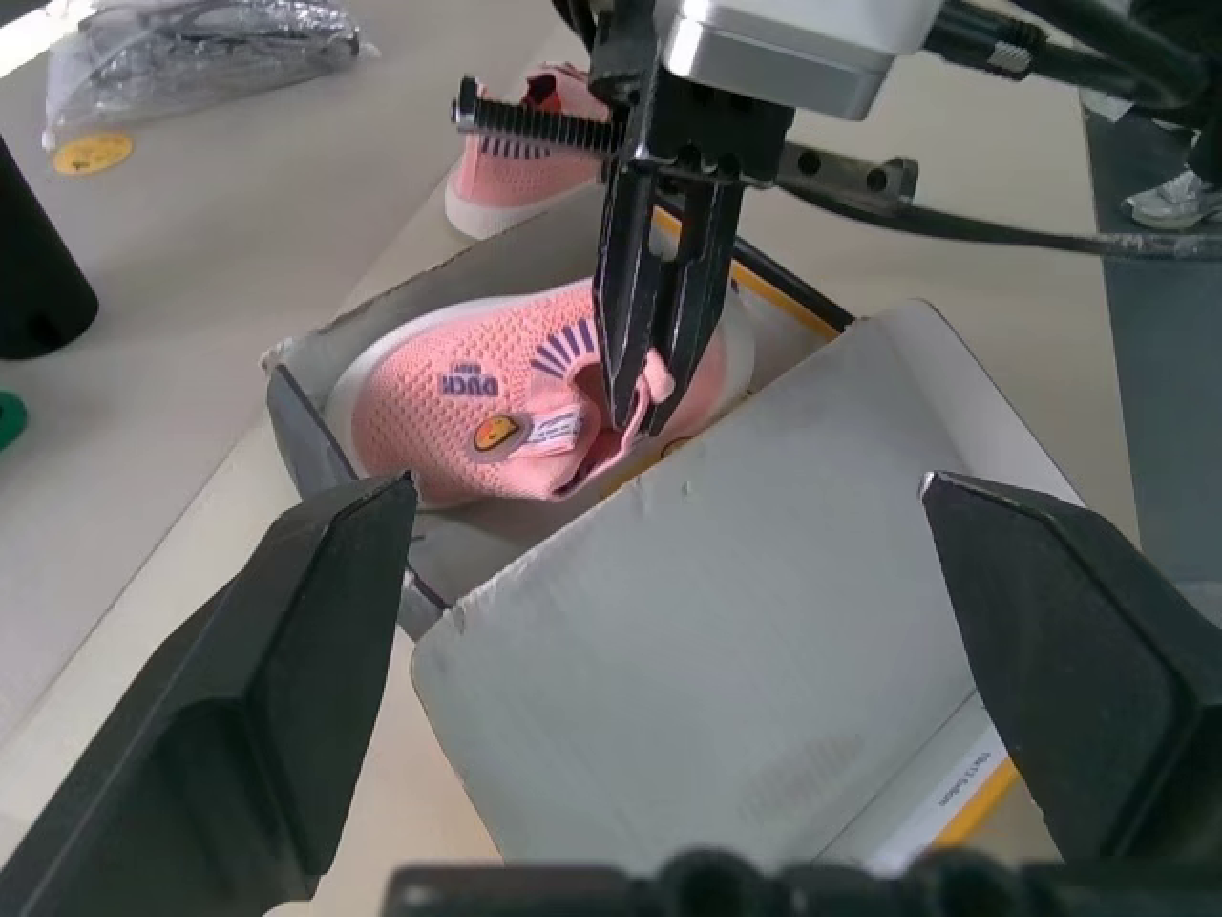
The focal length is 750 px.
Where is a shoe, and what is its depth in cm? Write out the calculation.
Location: (482, 400)
Opposite edges: (334, 435), (752, 354)
Size in the image = √((752 - 334)² + (435 - 354)²) = 426 px
Physical size ≈ 14.6 cm
Distance from the camera = focal length · physical size / size in the image = 750 · 14.6 / 426 = 25.7 cm
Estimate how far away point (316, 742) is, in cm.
6.8
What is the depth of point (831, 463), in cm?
22.6
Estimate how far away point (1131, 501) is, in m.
0.287
